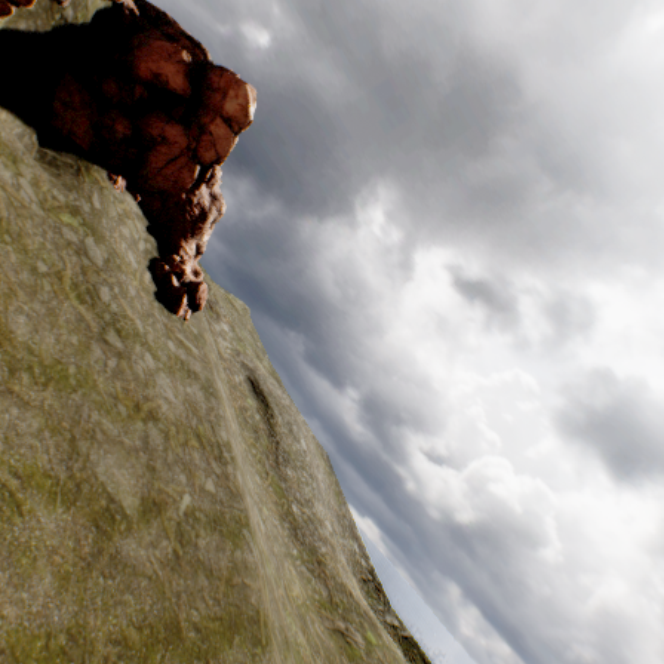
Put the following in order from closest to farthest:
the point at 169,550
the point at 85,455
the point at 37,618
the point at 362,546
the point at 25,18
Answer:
the point at 37,618
the point at 85,455
the point at 169,550
the point at 25,18
the point at 362,546

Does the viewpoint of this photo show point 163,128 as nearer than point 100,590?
No

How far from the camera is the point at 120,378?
53.2 ft

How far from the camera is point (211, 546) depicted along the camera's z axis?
16598 mm

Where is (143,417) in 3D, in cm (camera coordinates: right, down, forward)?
(-614, 266, 1648)

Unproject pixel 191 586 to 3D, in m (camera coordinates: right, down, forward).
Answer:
(-3.97, 7.18, 14.94)

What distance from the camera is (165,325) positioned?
21.0 m

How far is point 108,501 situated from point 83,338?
490 cm

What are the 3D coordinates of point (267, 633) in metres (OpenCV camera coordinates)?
(-2.06, 9.85, 17.22)

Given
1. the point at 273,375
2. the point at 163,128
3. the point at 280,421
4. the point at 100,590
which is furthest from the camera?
the point at 273,375

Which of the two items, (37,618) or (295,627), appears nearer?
(37,618)

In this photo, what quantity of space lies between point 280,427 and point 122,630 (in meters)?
33.7

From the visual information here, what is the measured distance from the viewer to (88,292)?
16.3m

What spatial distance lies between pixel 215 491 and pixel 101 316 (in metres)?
7.43

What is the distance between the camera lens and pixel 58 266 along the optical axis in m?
15.3

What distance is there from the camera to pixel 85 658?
10955mm

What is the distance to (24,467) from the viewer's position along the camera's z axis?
11.4 m

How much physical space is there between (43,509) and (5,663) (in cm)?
289

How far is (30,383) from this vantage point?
493 inches

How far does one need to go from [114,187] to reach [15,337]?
1061 cm

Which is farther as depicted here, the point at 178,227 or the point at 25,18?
the point at 178,227

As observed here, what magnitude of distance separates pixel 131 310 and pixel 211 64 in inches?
576

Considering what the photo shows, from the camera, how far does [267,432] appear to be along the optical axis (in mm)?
42153
